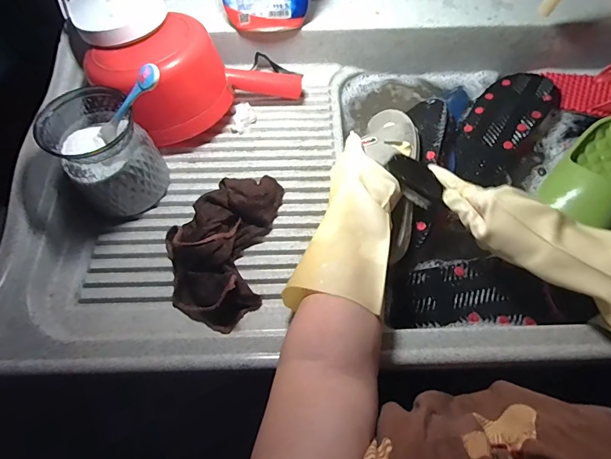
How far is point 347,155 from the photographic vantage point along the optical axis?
0.510 m

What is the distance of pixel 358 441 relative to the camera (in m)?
0.271

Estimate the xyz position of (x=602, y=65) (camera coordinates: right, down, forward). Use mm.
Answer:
(478, -264, 613)

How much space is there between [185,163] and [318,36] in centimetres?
27.5

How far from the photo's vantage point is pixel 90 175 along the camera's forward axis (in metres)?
0.436

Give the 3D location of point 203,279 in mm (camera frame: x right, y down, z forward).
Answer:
(-111, 55, 440)

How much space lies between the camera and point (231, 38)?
58.9 cm

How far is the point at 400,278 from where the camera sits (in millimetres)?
516

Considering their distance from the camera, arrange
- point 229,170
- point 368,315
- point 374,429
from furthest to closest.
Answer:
point 229,170
point 368,315
point 374,429

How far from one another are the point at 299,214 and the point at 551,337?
0.307 meters

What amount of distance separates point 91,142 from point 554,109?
26.28 inches

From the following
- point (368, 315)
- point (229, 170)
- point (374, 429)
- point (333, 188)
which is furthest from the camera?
point (229, 170)

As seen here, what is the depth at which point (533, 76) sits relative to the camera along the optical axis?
2.035ft

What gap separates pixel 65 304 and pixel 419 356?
15.05 inches

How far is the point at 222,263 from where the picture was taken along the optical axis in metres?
0.441

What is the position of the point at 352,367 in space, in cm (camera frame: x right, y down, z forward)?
(3.8, 11.0, 32.3)

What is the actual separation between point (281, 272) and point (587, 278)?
30.8 cm

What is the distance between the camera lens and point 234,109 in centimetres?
57.7

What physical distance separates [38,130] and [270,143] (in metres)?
0.272

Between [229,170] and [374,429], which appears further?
[229,170]

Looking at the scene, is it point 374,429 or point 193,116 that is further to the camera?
point 193,116

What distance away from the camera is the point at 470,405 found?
365 mm

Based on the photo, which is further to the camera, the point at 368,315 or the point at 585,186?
the point at 585,186
